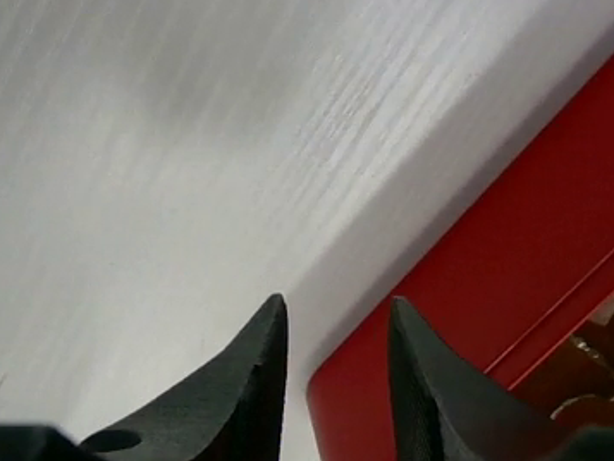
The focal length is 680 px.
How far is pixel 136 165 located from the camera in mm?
182

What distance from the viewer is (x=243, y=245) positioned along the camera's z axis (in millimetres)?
202

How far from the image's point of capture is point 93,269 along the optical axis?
197mm

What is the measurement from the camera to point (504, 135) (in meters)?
0.20

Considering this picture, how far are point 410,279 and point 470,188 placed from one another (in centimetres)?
3.6

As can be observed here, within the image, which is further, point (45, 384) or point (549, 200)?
point (45, 384)

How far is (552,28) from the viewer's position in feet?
0.59

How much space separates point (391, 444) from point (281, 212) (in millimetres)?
75

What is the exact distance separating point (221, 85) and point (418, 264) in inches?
3.41

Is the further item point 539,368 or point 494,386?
point 539,368

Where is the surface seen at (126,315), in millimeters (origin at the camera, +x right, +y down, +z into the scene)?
(-54, 26, 208)

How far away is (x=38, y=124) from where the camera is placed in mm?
172

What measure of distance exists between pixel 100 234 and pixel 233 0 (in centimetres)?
7.4

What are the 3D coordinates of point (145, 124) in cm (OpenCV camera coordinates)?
(-4.1, -2.7, 17.7)

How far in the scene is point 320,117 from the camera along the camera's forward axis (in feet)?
0.60

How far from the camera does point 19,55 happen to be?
0.533ft

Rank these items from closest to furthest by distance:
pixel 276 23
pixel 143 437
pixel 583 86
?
1. pixel 143 437
2. pixel 276 23
3. pixel 583 86

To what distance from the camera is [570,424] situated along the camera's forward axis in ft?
0.67

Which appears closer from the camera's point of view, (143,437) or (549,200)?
(143,437)

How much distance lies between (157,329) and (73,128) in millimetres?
70

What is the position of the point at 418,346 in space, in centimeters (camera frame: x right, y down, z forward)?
(1.9, 2.0, 11.4)

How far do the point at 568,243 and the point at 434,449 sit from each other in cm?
11.4

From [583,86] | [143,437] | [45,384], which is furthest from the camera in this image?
[45,384]
